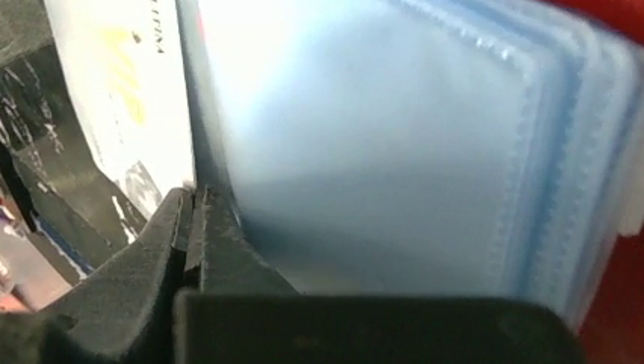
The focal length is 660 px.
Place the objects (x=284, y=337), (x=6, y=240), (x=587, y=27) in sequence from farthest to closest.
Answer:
(x=6, y=240) > (x=587, y=27) > (x=284, y=337)

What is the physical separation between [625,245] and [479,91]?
23 millimetres

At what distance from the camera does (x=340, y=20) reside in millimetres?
84

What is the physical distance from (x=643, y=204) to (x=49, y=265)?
468mm

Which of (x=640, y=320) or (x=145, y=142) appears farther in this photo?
(x=145, y=142)

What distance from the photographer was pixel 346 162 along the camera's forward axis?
0.325 ft

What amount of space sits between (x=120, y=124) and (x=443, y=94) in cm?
10.1

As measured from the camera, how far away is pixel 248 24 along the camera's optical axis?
9.9cm

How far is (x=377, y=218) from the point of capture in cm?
10.1

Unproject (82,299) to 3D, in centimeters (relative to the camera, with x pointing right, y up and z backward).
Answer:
(-3.0, -1.5, -8.0)

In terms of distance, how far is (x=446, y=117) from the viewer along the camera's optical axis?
81mm

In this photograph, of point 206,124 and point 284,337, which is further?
point 206,124

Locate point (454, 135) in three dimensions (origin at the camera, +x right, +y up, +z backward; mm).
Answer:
(16, 6, -82)

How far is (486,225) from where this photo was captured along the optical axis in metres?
0.09

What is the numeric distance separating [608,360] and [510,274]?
1.7cm

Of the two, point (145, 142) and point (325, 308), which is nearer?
point (325, 308)

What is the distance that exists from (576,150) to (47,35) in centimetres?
12.8

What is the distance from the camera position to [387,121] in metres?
0.09

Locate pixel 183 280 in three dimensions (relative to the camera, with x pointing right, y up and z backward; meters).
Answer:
(-0.020, -0.014, -0.092)

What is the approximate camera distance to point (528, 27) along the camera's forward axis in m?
0.07

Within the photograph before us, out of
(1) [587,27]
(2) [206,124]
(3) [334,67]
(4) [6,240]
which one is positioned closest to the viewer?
(1) [587,27]

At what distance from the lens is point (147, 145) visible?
0.15 meters
